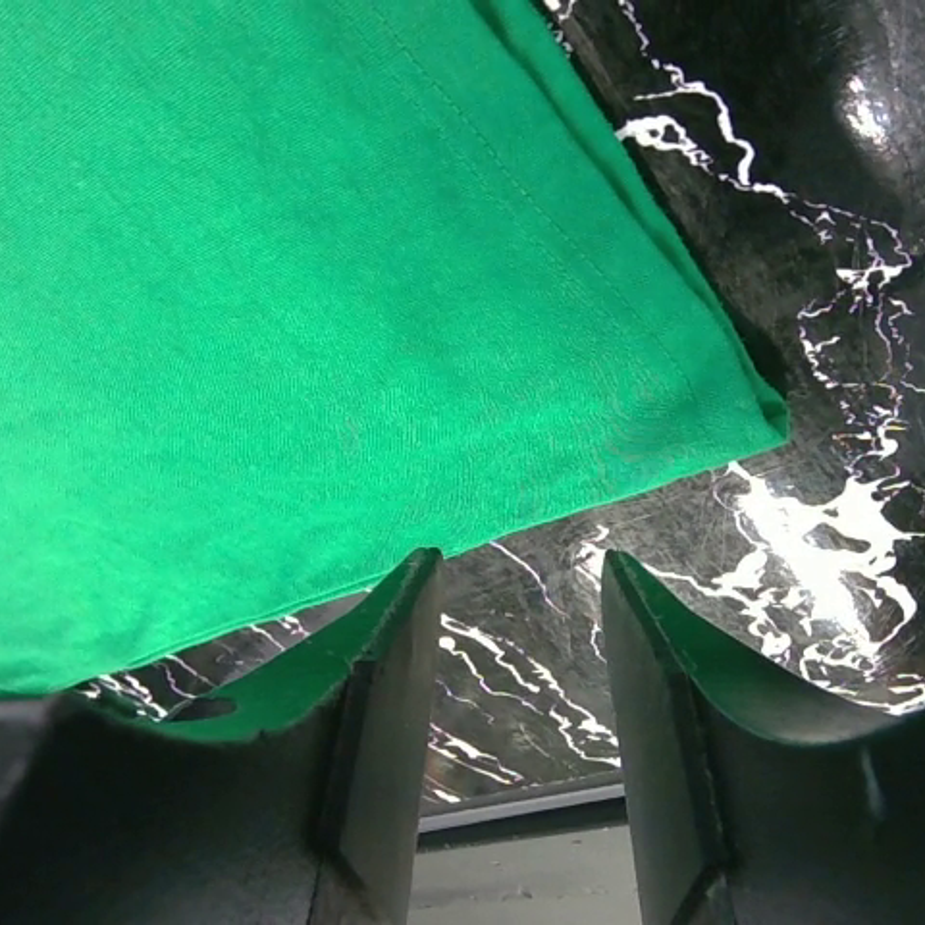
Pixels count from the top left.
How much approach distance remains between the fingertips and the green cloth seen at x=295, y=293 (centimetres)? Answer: 6.6 centimetres
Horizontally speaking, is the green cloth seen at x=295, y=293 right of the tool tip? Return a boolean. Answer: false
